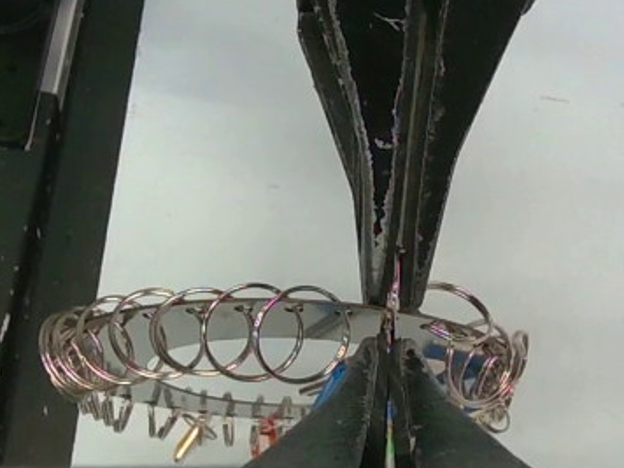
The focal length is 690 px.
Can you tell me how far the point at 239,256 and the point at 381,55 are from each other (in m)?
0.31

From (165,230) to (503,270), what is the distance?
0.730 ft

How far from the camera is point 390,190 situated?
0.475 ft

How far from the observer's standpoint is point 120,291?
40.6 centimetres

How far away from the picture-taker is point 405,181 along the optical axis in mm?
144

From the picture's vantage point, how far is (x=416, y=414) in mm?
97

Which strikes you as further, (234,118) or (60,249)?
(234,118)

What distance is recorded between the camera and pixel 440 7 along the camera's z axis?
124 mm

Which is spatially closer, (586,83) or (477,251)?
(477,251)

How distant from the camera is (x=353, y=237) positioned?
17.65 inches

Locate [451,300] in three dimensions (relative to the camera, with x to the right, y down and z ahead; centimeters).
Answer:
(9.2, 4.4, 44.3)

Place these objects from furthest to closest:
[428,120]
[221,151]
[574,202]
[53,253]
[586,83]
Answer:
[586,83], [574,202], [221,151], [53,253], [428,120]

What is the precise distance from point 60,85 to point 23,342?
0.547 feet

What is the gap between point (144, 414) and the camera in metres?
0.38

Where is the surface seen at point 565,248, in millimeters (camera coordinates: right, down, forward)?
(183, 10, 478)

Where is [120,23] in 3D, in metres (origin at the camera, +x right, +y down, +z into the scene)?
(-0.128, -0.142, 0.491)

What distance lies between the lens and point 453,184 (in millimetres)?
483

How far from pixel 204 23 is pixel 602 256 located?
0.33 m

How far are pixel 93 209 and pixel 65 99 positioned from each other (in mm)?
81

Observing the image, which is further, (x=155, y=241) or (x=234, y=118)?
(x=234, y=118)

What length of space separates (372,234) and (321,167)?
0.32 meters

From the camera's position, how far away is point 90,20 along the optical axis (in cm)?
48.8

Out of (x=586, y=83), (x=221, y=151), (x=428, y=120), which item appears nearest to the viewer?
(x=428, y=120)
